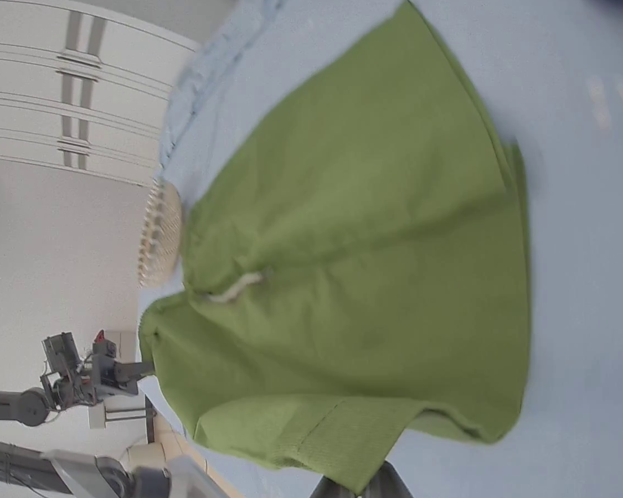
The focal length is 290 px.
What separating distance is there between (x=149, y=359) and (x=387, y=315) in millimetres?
414

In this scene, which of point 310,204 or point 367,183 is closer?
point 367,183

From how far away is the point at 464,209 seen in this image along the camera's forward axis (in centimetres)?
14.8

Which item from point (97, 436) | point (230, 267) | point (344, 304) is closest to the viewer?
point (344, 304)

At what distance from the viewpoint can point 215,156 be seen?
58.7cm

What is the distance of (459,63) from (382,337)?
0.206 m

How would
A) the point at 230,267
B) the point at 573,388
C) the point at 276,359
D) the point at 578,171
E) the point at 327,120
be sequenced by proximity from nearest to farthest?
the point at 573,388 < the point at 578,171 < the point at 276,359 < the point at 327,120 < the point at 230,267

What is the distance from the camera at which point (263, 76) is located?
49.1 centimetres

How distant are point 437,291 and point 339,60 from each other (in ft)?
0.929

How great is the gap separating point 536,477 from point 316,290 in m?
0.194

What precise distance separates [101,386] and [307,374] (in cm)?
38.6

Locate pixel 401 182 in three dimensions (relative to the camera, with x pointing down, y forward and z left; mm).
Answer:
(-41, 167, -52)

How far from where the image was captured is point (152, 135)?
1.812 m

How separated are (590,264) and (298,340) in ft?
0.665

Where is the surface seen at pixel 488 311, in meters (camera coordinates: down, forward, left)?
(0.030, 0.132, -0.094)

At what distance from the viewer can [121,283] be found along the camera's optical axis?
302.7 centimetres

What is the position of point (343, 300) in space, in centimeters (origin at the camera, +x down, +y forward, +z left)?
(3.7, 20.6, -2.3)

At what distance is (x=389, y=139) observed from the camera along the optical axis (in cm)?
19.4

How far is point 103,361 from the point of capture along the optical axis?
1.320 ft

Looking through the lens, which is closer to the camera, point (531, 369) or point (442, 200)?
point (531, 369)

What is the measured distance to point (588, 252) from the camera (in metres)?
0.101

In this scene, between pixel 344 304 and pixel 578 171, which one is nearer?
pixel 578 171

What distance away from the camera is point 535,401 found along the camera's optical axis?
0.101 metres
